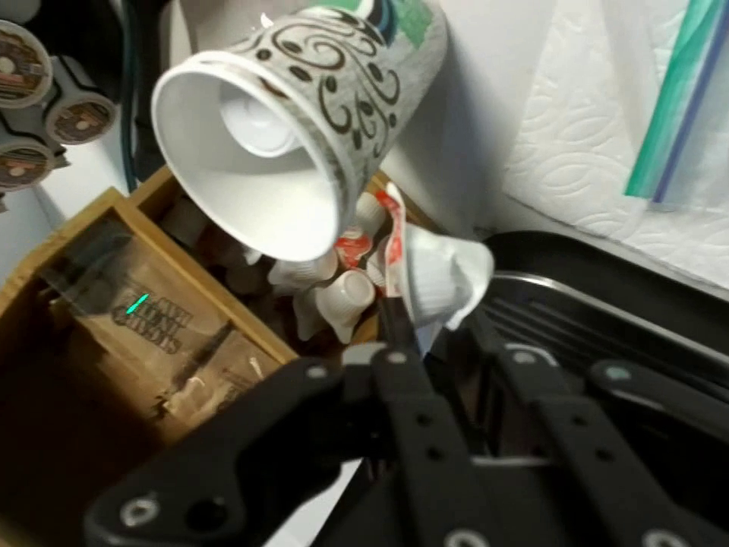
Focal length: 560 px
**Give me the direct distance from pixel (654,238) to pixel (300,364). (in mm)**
225 mm.

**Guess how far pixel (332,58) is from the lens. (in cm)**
19.5 cm.

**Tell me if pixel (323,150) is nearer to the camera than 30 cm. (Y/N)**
Y.

